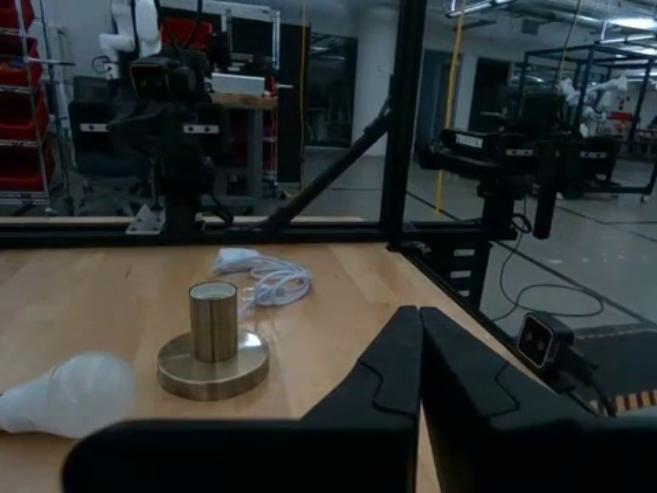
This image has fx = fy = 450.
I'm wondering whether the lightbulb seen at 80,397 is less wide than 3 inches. Yes
